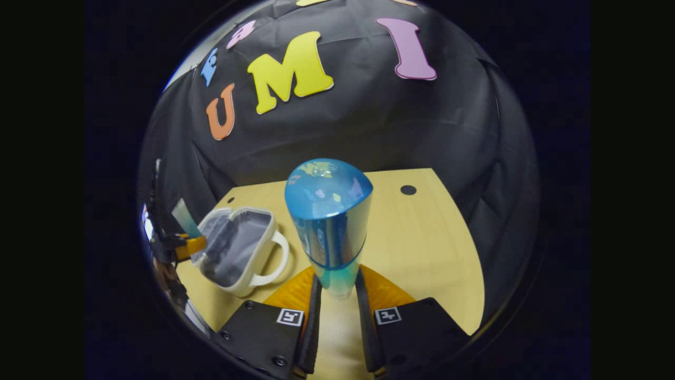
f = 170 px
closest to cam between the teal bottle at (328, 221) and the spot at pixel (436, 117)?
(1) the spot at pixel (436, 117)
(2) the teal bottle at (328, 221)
2

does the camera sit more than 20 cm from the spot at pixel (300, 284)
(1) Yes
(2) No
2

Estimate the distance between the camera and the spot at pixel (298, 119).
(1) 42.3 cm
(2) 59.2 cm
2

